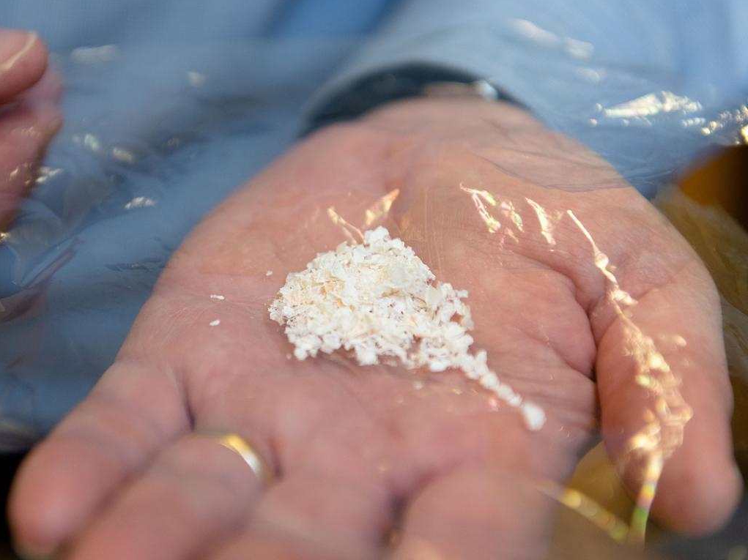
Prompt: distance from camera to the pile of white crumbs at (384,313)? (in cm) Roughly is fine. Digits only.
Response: 18

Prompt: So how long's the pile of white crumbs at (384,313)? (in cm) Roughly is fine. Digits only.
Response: 6

